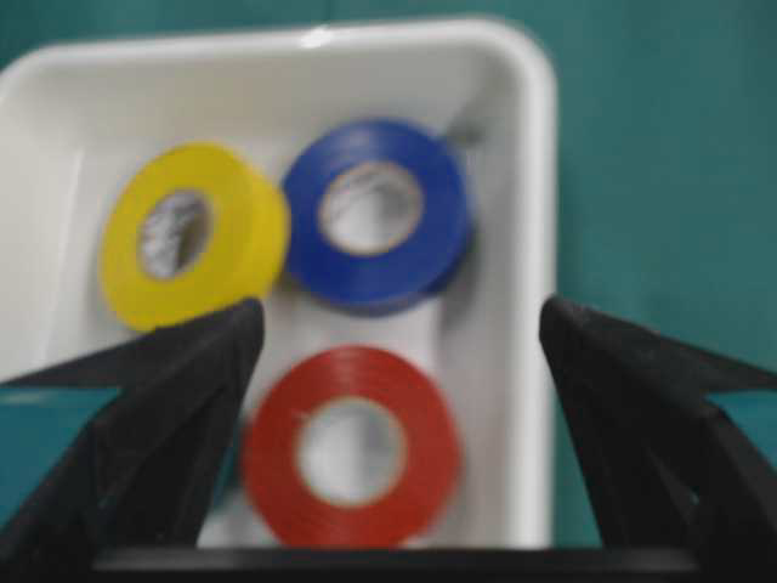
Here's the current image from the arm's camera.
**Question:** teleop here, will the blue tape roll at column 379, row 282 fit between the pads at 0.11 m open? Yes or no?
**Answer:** yes

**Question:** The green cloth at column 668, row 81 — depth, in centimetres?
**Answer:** 29.9 cm

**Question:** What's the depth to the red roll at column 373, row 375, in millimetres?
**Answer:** 263 mm

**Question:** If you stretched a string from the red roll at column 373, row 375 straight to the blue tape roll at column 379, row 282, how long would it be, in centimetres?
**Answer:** 3.3 cm

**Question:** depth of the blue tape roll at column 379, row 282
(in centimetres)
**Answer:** 27.2 cm

